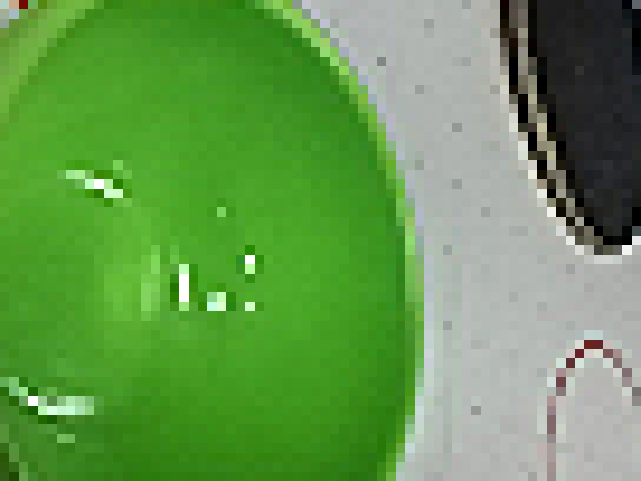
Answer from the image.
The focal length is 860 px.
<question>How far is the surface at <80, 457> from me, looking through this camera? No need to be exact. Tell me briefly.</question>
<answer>Looking through the camera, the surface at <80, 457> is about 6 inches away.</answer>
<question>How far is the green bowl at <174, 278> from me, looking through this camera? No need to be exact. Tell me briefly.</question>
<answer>Looking through the camera, the green bowl at <174, 278> is about 7 inches away.</answer>
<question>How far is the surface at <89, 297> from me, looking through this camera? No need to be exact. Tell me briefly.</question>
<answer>Looking through the camera, the surface at <89, 297> is about 7 inches away.</answer>
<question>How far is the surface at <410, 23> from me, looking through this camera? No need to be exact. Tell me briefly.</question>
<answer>Looking through the camera, the surface at <410, 23> is about 12 inches away.</answer>
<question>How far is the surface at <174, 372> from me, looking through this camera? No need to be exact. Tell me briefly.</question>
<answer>Looking through the camera, the surface at <174, 372> is about 7 inches away.</answer>
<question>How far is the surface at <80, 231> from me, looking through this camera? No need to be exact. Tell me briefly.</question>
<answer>Looking through the camera, the surface at <80, 231> is about 6 inches away.</answer>
